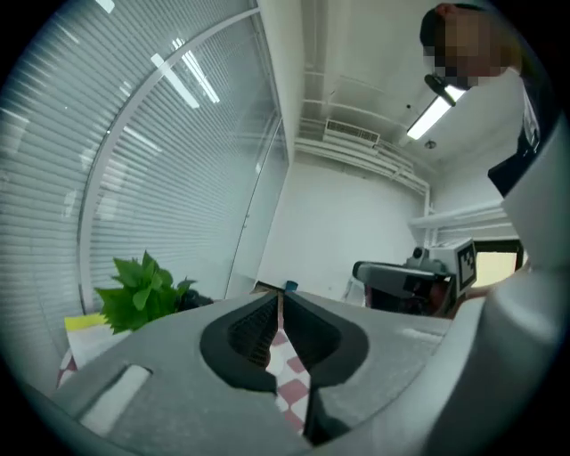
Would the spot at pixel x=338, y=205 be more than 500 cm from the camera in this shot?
no
